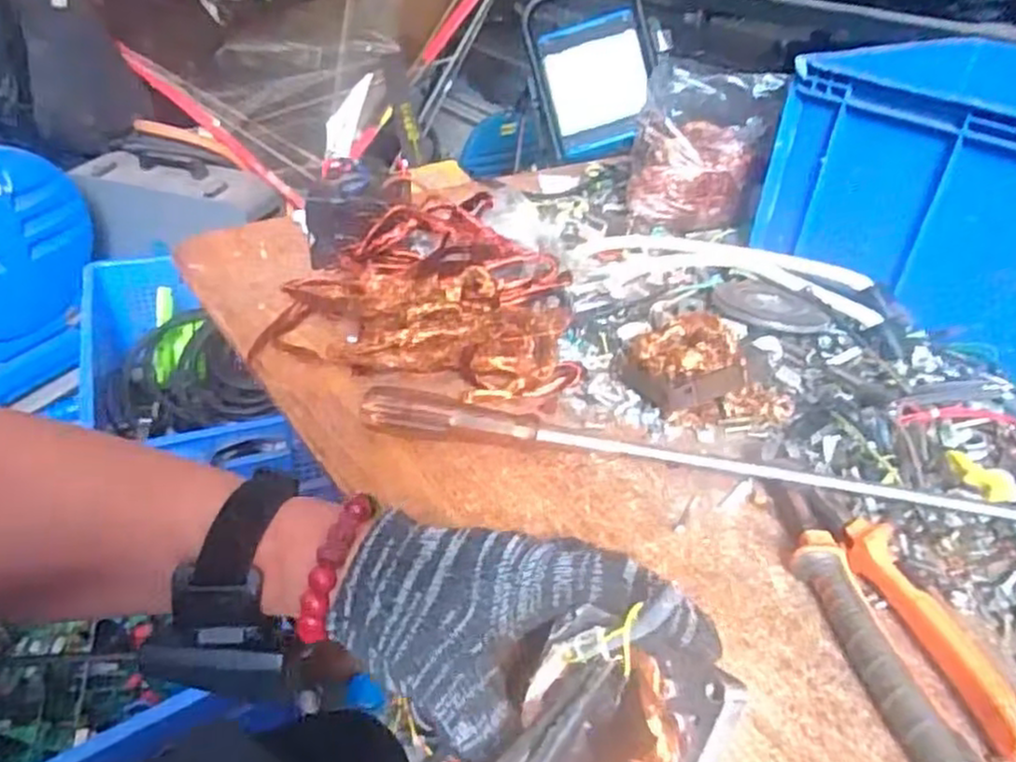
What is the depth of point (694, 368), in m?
0.456
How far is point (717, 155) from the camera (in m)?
0.651
